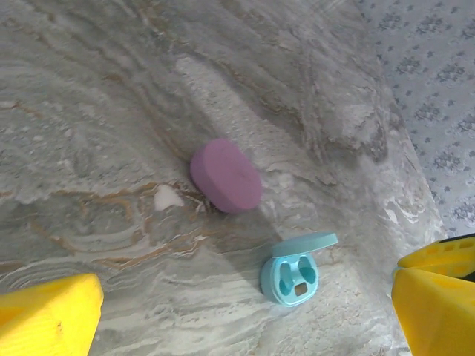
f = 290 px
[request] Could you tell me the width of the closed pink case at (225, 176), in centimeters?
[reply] Roughly 5.6 centimeters.
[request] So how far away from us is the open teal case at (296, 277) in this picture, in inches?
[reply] I'd say 9.3 inches.
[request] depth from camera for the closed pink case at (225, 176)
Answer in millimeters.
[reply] Its depth is about 208 millimeters.
